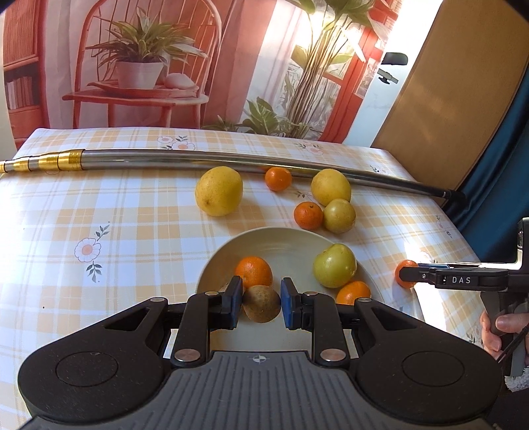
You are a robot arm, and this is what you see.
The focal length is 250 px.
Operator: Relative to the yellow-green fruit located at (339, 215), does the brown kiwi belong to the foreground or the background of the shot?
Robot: the foreground
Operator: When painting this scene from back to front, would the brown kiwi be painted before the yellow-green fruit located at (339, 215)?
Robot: no
